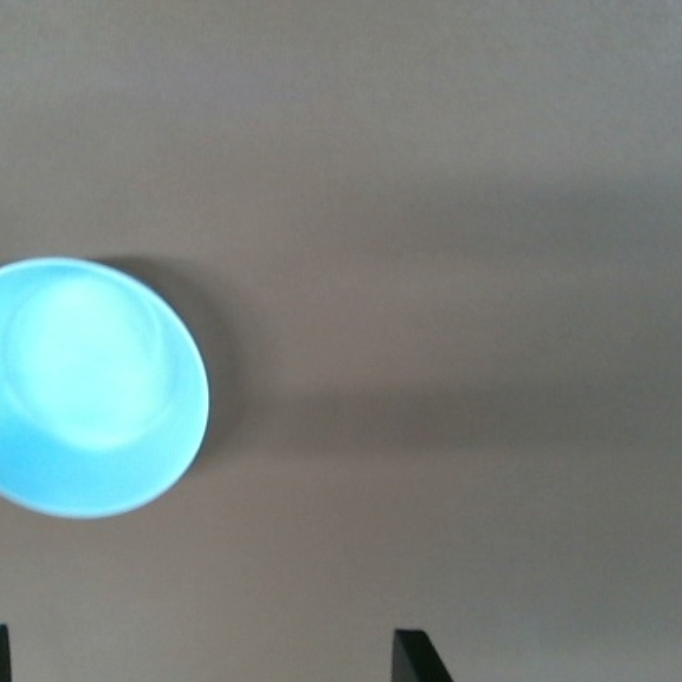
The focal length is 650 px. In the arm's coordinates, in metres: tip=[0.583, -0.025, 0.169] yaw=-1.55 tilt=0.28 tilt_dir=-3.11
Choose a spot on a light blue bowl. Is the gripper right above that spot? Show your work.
Light blue bowl: at (66, 373)
Going straight down, the gripper lands at: (224, 391)
Gap right in the picture ≈ -0.078 m
Gap up in the picture ≈ 0.011 m
Picture right, in the arm's axes = (cos(yaw), sin(yaw)) = (cos(-1.55), sin(-1.55)) = (0.021, -1.000)
Picture up, in the arm's axes = (-sin(yaw), cos(yaw)) = (1.000, 0.021)
Move = gap right × picture right + gap up × picture up = -0.078 × (0.021, -1.000) + 0.011 × (1.000, 0.021) = (0.009, 0.078) m
Goal = tip + move = (0.583, -0.025) + (0.009, 0.078) = (0.592, 0.053) m
Distance to move = √(0.009² + 0.078²) = 0.079 m
Lined up (within 0.02 m)? 0.079 ≥ 0.02, so no
